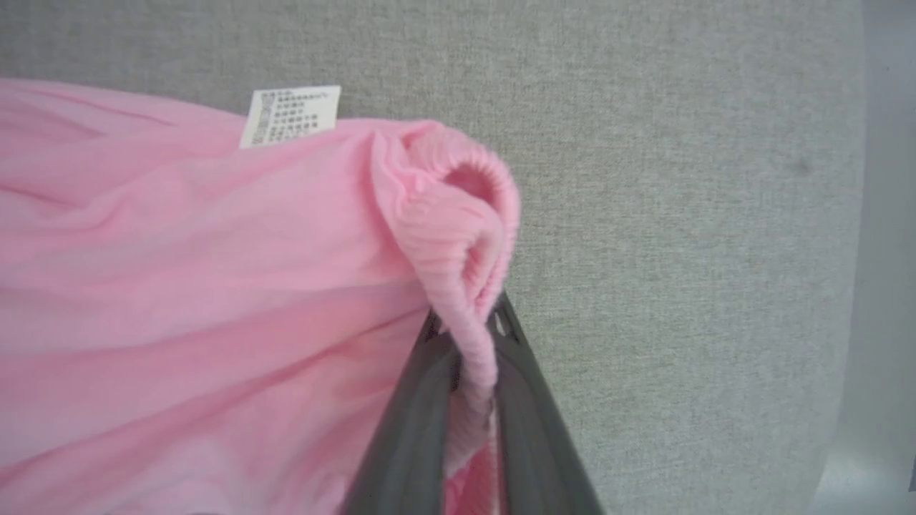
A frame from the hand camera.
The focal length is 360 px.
What is the real-world size of the label at its longest (mm)? Tell me briefly.
It comes to about 28 mm.
